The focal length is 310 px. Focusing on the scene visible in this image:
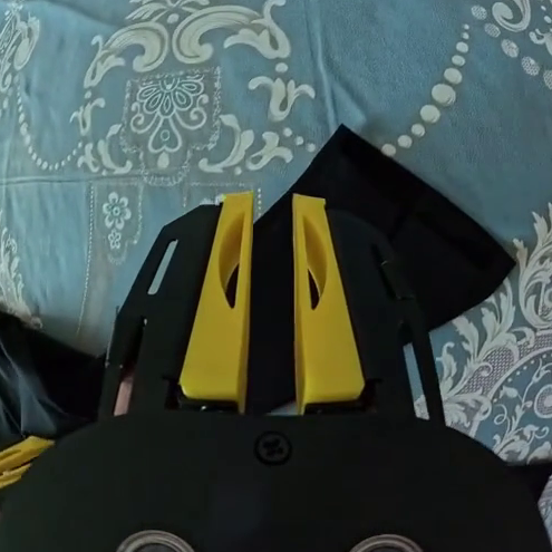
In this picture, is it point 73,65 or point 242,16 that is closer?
point 242,16

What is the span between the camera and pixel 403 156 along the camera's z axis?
222mm

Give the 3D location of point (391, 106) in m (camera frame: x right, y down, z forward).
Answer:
(0.096, -0.134, 0.218)

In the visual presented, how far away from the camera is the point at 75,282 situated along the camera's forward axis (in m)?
0.320

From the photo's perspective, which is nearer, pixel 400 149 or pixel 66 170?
pixel 400 149

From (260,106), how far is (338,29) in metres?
0.103

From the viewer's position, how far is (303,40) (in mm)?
225

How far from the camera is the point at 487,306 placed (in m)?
0.220

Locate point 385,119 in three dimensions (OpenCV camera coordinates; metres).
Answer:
(0.089, -0.122, 0.221)

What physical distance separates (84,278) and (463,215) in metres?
0.377

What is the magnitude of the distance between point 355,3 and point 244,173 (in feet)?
0.630

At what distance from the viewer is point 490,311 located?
22.0 centimetres

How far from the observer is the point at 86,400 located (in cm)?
31.1

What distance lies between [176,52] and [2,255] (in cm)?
37.9

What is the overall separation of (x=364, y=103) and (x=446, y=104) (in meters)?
0.070

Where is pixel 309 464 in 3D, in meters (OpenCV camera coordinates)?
(0.006, 0.033, 0.050)

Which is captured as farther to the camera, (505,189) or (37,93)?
(37,93)

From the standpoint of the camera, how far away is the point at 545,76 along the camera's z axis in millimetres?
174

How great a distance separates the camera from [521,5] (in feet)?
0.537

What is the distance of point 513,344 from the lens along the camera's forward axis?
0.217 metres

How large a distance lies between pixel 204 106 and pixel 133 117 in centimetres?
8.5
